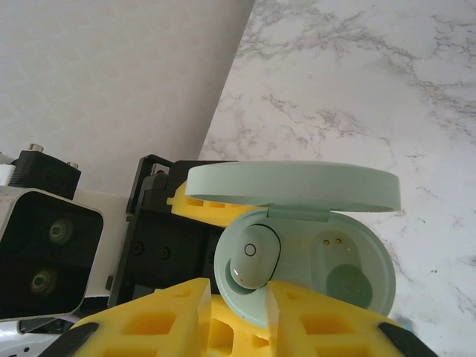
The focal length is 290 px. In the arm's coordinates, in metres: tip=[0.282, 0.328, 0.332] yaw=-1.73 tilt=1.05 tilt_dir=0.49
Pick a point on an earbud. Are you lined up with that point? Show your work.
Earbud: at (255, 256)
Spot straight below the gripper: (255, 288)
Offset right in the picture ≈ 0.000 m
Offset up in the picture ≈ 0.010 m
Picture right, in the arm's axes = (cos(yaw), sin(yaw)) = (cos(-1.73), sin(-1.73)) = (-0.159, -0.987)
Picture up, in the arm's axes = (-sin(yaw), cos(yaw)) = (0.987, -0.159)
Move = offset right × picture right + offset up × picture up = 0.000 × (-0.159, -0.987) + 0.010 × (0.987, -0.159) = (0.010, -0.002) m
New position = tip + move = (0.282, 0.328) + (0.010, -0.002) = (0.292, 0.326) m
Length of the move = √(0.010² + (-0.002)²) = 0.010 m
Lined up (within 0.02 m)? 0.010 < 0.02, so yes
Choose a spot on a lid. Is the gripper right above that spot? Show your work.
Lid: at (300, 185)
Spot straight below the gripper: (255, 288)
Offset right in the picture ≈ 0.034 m
Offset up in the picture ≈ 0.025 m
Picture right, in the arm's axes = (cos(yaw), sin(yaw)) = (cos(-1.73), sin(-1.73)) = (-0.159, -0.987)
Picture up, in the arm's axes = (-sin(yaw), cos(yaw)) = (0.987, -0.159)
Move = offset right × picture right + offset up × picture up = 0.034 × (-0.159, -0.987) + 0.025 × (0.987, -0.159) = (0.019, -0.038) m
New position = tip + move = (0.282, 0.328) + (0.019, -0.038) = (0.301, 0.290) m
Length of the move = √(0.019² + (-0.038)²) = 0.042 m
Lined up (within 0.02 m)? 0.042 ≥ 0.02, so no
